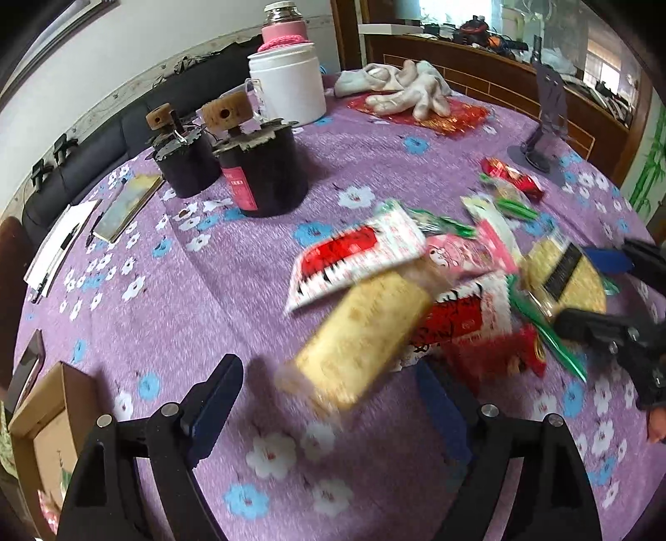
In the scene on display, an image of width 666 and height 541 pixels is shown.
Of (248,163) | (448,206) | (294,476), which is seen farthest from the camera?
(448,206)

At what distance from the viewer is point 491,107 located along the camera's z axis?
23.7 cm

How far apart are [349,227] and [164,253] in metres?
0.151

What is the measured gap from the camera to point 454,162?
19.4cm

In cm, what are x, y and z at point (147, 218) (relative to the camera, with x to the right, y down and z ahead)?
(-19.7, -7.4, 21.8)

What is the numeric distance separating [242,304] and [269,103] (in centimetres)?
24.8

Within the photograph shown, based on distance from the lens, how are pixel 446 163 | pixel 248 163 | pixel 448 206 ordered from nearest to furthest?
1. pixel 248 163
2. pixel 448 206
3. pixel 446 163

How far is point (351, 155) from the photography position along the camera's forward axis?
206 millimetres

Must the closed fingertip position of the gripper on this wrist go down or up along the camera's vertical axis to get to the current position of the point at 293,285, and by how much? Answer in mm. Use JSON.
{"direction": "up", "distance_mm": 35}

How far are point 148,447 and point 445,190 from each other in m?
0.231

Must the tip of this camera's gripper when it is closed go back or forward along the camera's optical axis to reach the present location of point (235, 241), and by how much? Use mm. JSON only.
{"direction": "forward", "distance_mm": 38}

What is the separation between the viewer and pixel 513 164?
0.196 m

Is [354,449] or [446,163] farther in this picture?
[446,163]

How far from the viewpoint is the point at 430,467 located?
0.090 meters

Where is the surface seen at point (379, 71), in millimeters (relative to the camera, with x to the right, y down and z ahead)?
(71, -302, 258)

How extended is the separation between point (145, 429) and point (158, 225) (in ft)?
0.696

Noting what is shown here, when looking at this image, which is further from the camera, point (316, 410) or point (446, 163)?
point (446, 163)

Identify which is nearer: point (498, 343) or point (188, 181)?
point (498, 343)

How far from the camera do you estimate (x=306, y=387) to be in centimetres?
11.3

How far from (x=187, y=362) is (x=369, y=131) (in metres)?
0.257

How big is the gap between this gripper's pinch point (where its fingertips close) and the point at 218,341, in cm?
6.3

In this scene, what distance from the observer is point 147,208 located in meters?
0.230

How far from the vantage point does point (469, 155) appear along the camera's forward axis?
0.199m

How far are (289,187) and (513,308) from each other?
0.165m

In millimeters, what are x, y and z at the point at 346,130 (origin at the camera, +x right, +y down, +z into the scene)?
(20, -175, 247)

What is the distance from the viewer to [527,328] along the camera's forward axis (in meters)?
0.099

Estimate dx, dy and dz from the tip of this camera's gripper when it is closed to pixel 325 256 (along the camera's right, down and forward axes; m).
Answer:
(-0.001, -0.051, 0.001)
